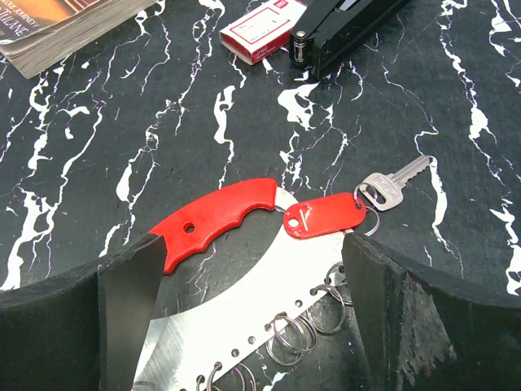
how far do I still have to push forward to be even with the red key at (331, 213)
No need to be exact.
0.03 m

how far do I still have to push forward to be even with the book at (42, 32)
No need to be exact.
0.17 m

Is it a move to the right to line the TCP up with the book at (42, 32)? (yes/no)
No

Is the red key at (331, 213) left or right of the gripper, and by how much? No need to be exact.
0.05 m to the right

